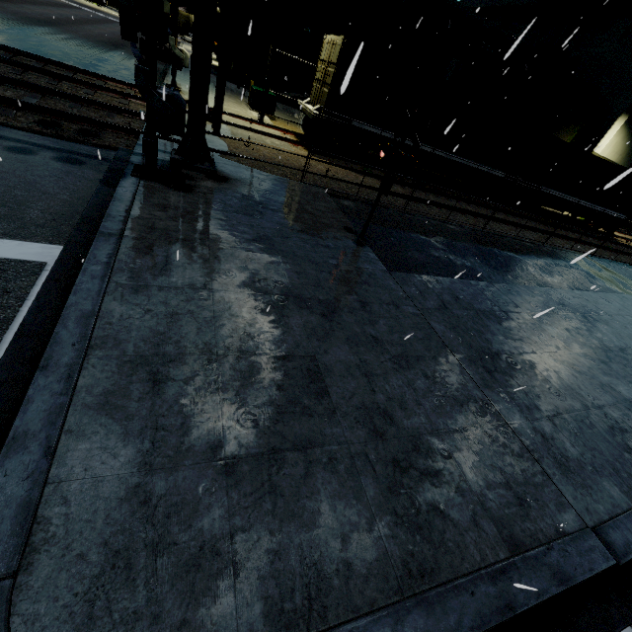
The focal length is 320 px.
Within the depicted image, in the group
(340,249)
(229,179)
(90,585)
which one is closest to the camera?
(90,585)

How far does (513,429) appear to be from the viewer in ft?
14.0

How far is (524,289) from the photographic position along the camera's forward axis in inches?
346

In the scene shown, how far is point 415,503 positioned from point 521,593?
3.40ft

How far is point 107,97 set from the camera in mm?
11188

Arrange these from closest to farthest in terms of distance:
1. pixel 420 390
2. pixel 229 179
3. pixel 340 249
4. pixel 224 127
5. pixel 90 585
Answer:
pixel 90 585 < pixel 420 390 < pixel 340 249 < pixel 229 179 < pixel 224 127

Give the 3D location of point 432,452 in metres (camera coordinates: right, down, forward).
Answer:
(1.30, 1.54, 3.55)

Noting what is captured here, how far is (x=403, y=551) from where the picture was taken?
2.67 metres

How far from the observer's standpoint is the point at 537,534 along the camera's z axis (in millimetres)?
3184

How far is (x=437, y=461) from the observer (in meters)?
3.49

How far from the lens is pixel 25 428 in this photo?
2482mm

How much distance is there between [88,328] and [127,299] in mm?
631

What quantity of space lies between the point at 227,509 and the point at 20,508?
53.6 inches

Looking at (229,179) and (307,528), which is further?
(229,179)

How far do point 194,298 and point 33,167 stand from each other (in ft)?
16.5

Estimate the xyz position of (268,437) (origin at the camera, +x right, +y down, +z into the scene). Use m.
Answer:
(-0.47, 1.19, 3.08)

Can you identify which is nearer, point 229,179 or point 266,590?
point 266,590

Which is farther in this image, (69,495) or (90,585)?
(69,495)

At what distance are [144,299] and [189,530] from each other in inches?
107

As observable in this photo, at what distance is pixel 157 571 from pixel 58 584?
1.80ft

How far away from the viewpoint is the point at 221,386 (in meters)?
3.36

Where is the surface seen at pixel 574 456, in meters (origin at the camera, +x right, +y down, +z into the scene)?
(3.44, 1.88, 4.21)

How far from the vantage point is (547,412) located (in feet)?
15.7
